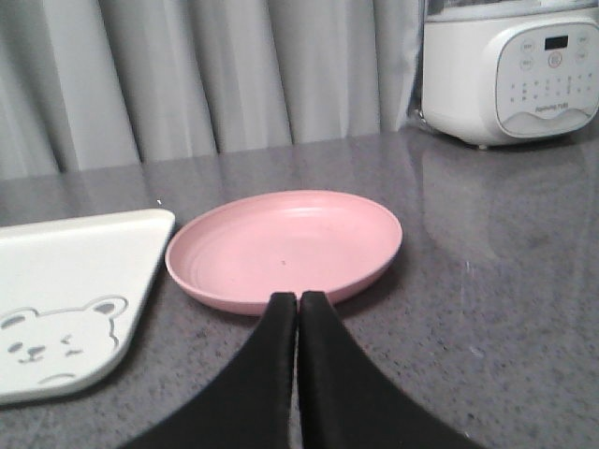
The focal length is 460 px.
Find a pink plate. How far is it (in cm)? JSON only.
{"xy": [298, 240], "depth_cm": 43.2}
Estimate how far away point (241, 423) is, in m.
0.06
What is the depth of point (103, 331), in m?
0.34
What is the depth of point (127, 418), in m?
0.26
